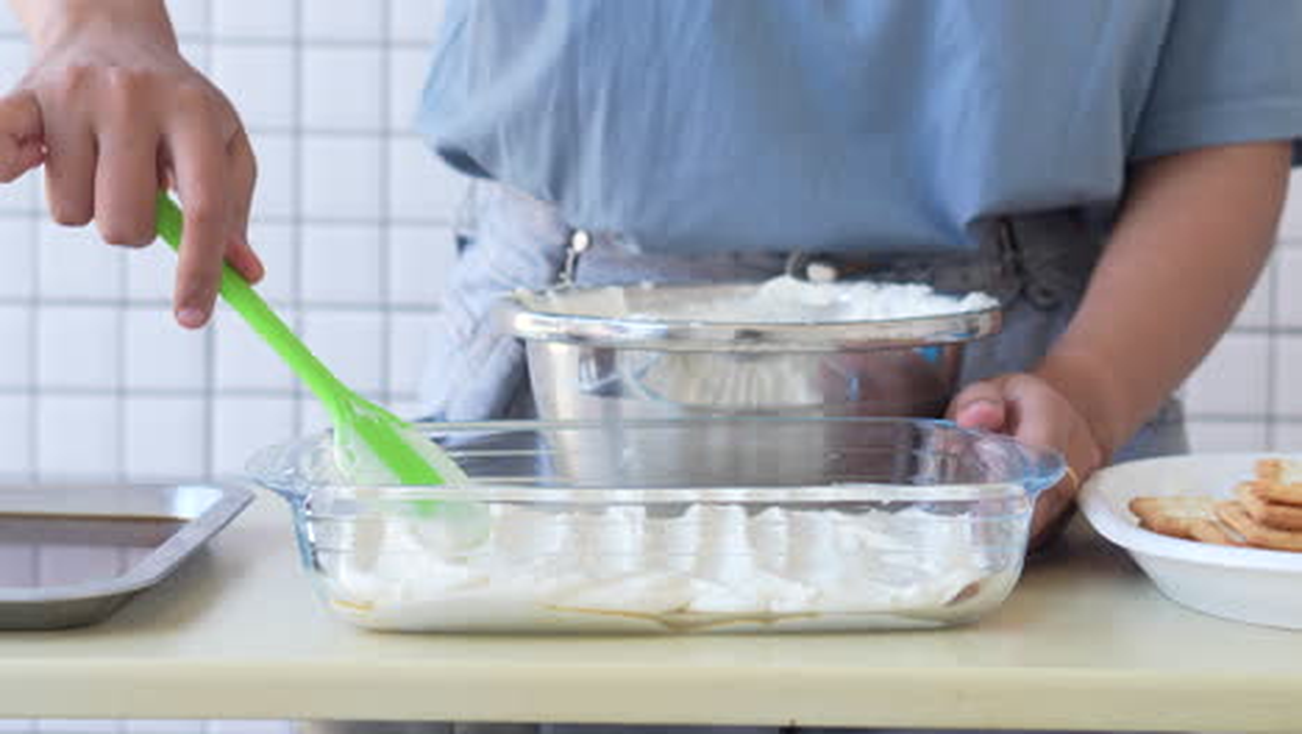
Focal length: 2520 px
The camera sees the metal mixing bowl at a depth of 1154 millimeters.
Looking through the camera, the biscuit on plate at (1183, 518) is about 1105 millimeters away.
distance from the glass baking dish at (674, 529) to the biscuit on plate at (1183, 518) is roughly 237 millimeters
